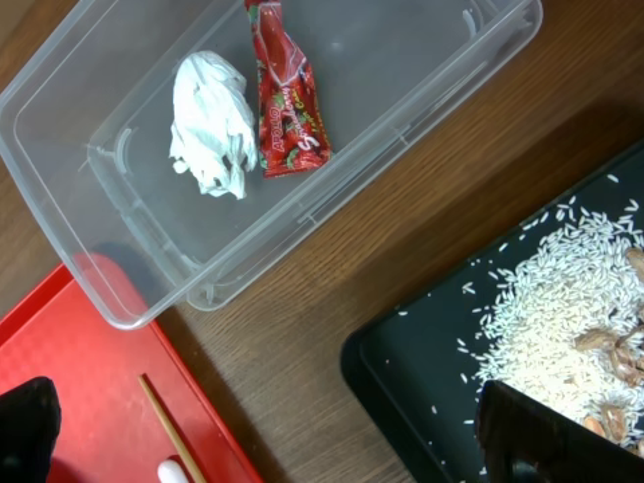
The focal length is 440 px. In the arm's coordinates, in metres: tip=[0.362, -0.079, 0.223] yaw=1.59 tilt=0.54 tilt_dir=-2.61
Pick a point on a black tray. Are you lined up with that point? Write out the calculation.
Black tray: at (403, 361)
Spot straight below the gripper: (357, 298)
Offset right in the picture ≈ 0.032 m
Offset up in the picture ≈ -0.044 m
Picture right, in the arm's axes = (cos(yaw), sin(yaw)) = (cos(1.59), sin(1.59)) = (-0.019, 1.000)
Picture up, in the arm's axes = (-sin(yaw), cos(yaw)) = (-1.000, -0.019)
Move = offset right × picture right + offset up × picture up = 0.032 × (-0.019, 1.000) + (-0.044) × (-1.000, -0.019) = (0.043, 0.033) m
New position = tip + move = (0.362, -0.079) + (0.043, 0.033) = (0.405, -0.046) m
Length of the move = √(0.043² + 0.033²) = 0.054 m
Lined up (within 0.02 m)? 0.054 ≥ 0.02, so no
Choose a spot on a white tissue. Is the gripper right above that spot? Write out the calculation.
White tissue: at (212, 120)
Spot straight below the gripper: (357, 298)
Offset right in the picture ≈ -0.101 m
Offset up in the picture ≈ 0.129 m
Picture right, in the arm's axes = (cos(yaw), sin(yaw)) = (cos(1.59), sin(1.59)) = (-0.019, 1.000)
Picture up, in the arm's axes = (-sin(yaw), cos(yaw)) = (-1.000, -0.019)
Move = offset right × picture right + offset up × picture up = -0.101 × (-0.019, 1.000) + 0.129 × (-1.000, -0.019) = (-0.127, -0.103) m
New position = tip + move = (0.362, -0.079) + (-0.127, -0.103) = (0.235, -0.182) m
Length of the move = √((-0.127)² + (-0.103)²) = 0.164 m
Lined up (within 0.02 m)? 0.164 ≥ 0.02, so no
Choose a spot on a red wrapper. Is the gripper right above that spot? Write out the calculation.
Red wrapper: at (293, 136)
Spot straight below the gripper: (357, 298)
Offset right in the picture ≈ -0.041 m
Offset up in the picture ≈ 0.114 m
Picture right, in the arm's axes = (cos(yaw), sin(yaw)) = (cos(1.59), sin(1.59)) = (-0.019, 1.000)
Picture up, in the arm's axes = (-sin(yaw), cos(yaw)) = (-1.000, -0.019)
Move = offset right × picture right + offset up × picture up = -0.041 × (-0.019, 1.000) + 0.114 × (-1.000, -0.019) = (-0.113, -0.043) m
New position = tip + move = (0.362, -0.079) + (-0.113, -0.043) = (0.249, -0.122) m
Length of the move = √((-0.113)² + (-0.043)²) = 0.121 m
Lined up (within 0.02 m)? 0.121 ≥ 0.02, so no
